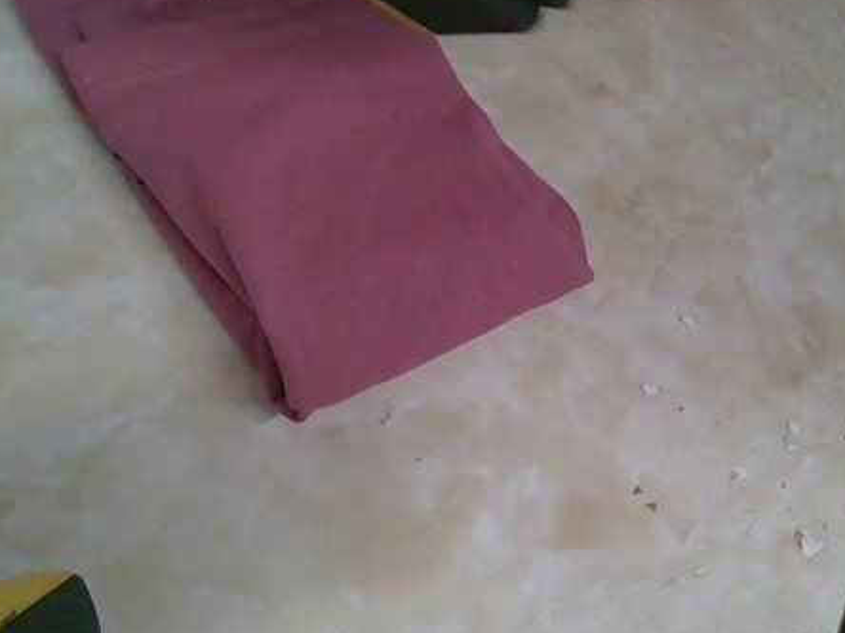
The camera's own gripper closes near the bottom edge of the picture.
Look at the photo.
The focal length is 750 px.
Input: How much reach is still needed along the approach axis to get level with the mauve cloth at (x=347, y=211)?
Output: ~24.1 centimeters
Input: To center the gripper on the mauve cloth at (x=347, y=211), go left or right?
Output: Left
